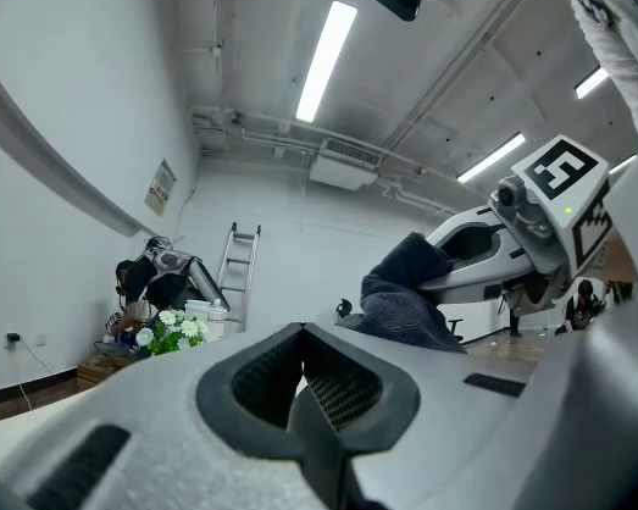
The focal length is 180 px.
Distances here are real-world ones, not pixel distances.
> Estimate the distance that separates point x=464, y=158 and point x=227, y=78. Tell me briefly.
About 3.90m apart.
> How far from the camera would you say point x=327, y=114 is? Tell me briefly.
It's about 2.11m away.
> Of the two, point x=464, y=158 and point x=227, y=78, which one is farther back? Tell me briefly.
Point x=464, y=158 is farther.
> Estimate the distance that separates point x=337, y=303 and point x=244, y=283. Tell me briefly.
It's about 1.32m.
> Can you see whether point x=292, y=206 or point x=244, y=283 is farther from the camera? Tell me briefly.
Point x=292, y=206.
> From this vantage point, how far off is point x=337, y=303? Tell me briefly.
It's 2.66m away.
